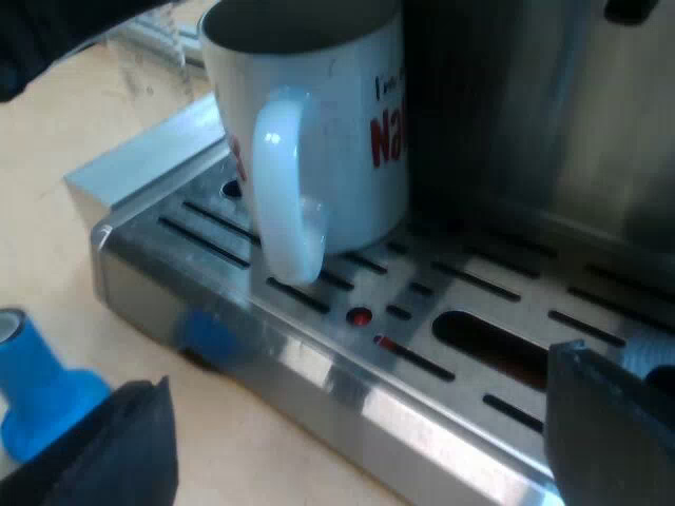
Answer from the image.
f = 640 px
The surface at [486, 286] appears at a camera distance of ten inches.
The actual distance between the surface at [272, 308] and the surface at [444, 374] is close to three inches.
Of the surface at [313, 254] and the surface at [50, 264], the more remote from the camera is the surface at [50, 264].
